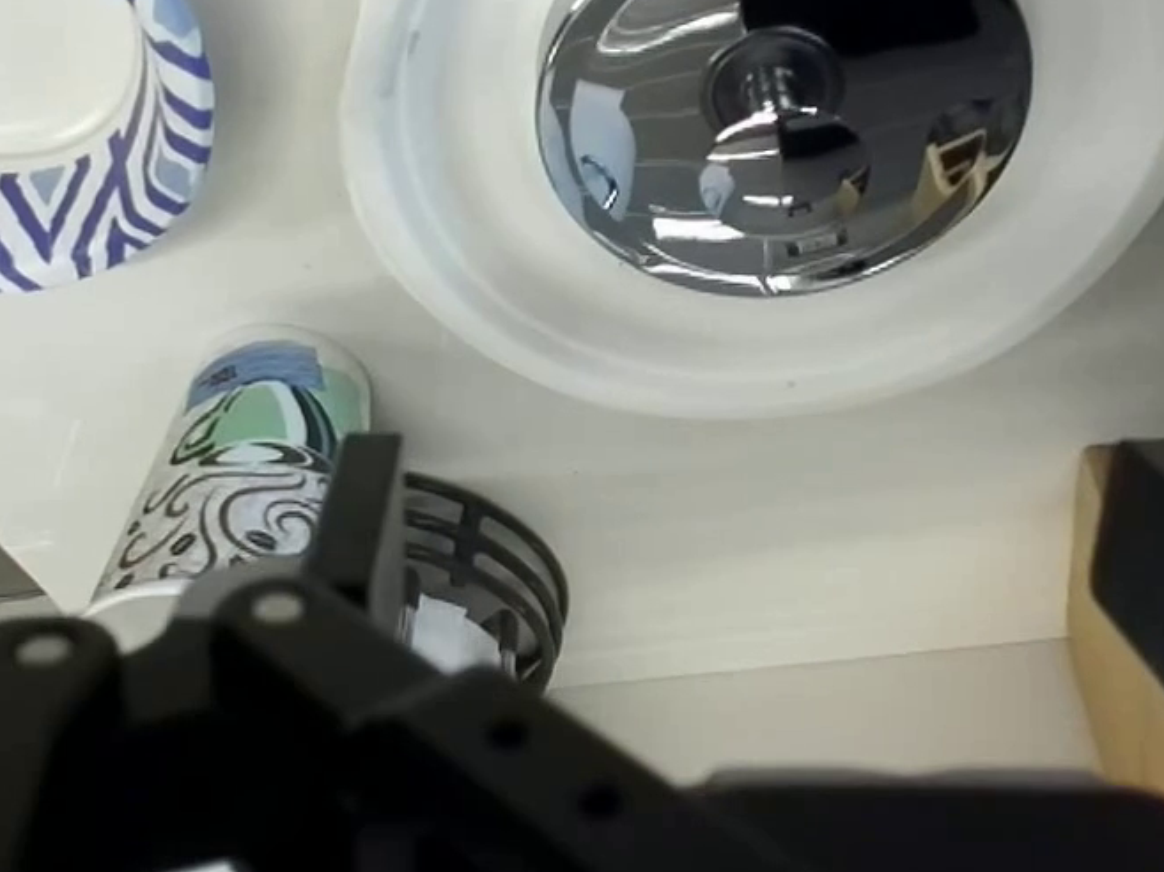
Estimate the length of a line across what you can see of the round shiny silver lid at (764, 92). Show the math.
Actual span ≈ 12.7 cm
Endpoints: (541, 92), (1028, 92)
Span in pixels = 1028 - 541 = 487 px
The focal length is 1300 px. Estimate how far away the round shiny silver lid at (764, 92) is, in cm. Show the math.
Distance = focal length × actual span / span in pixels = 1300 × 12.7 / 487 = 33.9 cm
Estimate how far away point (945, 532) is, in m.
0.488
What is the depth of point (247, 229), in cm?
40.3
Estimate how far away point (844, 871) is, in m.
0.086
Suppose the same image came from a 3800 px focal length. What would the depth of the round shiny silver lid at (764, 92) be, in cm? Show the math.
Distance = focal length × actual span / span in pixels = 3800 × 12.7 / 487 = 99.1 cm
